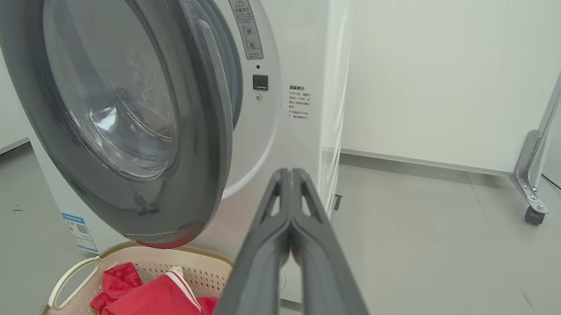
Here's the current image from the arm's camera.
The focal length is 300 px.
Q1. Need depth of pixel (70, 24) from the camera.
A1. Looks like 0.460 meters.

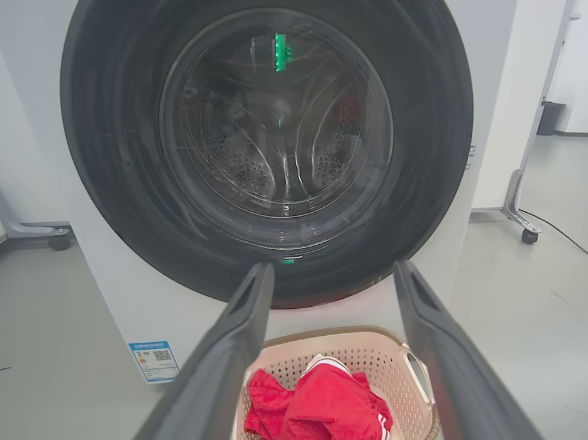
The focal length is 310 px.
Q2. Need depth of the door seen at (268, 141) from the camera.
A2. Looks like 0.443 meters.

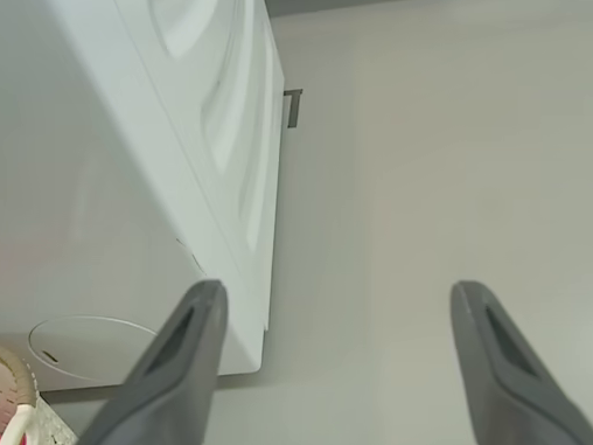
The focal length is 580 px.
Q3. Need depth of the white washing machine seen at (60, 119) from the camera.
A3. Looks like 0.287 meters.

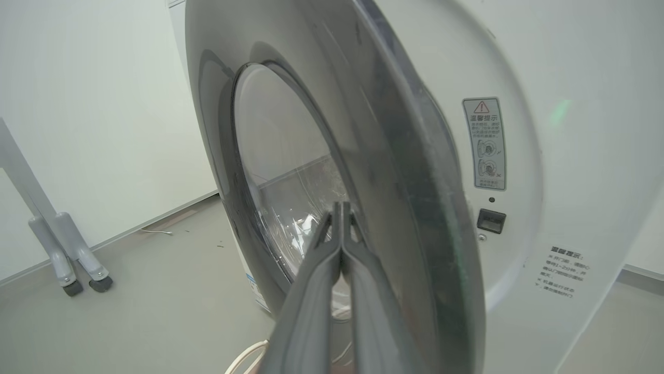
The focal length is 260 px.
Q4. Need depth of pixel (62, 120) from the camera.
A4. Looks like 0.801 meters.

